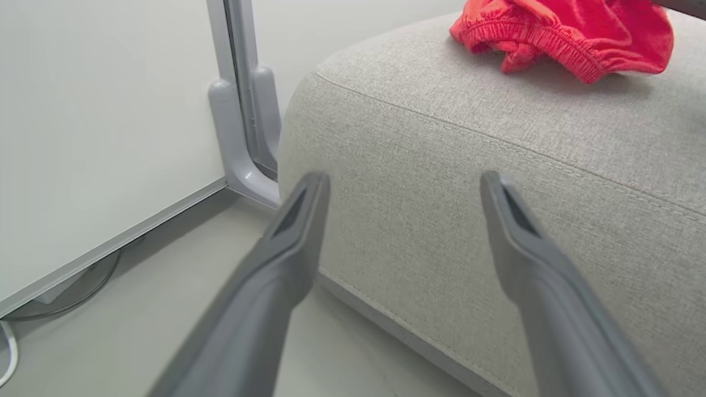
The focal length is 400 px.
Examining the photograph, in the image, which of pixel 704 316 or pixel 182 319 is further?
pixel 182 319

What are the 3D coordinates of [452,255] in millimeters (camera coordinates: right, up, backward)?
(81, -46, -319)

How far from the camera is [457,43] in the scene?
37.7 cm

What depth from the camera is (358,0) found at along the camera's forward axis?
763 millimetres

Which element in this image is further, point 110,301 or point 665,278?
point 110,301

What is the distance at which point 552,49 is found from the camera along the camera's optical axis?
26.2cm

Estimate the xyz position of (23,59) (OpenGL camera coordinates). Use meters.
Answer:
(-0.330, 0.140, -0.426)

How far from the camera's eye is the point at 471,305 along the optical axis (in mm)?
329

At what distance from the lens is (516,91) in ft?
0.968

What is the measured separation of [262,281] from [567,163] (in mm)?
237

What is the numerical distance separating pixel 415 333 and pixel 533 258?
35.9 cm

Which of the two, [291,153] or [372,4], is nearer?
[291,153]

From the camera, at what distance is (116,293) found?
2.028 feet

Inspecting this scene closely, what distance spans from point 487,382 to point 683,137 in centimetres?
27.8

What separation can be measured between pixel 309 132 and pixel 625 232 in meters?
0.281

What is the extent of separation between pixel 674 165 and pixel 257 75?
0.590 meters

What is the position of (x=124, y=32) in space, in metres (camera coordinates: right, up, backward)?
(-0.267, 0.195, -0.486)

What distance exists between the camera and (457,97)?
30.8 cm

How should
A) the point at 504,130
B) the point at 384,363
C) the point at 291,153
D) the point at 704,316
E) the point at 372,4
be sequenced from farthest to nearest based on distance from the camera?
the point at 372,4, the point at 384,363, the point at 291,153, the point at 504,130, the point at 704,316

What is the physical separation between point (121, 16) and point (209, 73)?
0.444ft

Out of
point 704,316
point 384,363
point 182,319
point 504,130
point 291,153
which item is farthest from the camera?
point 182,319

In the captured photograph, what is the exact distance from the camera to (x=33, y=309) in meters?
0.593

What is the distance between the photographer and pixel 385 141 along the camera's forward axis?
1.082 ft
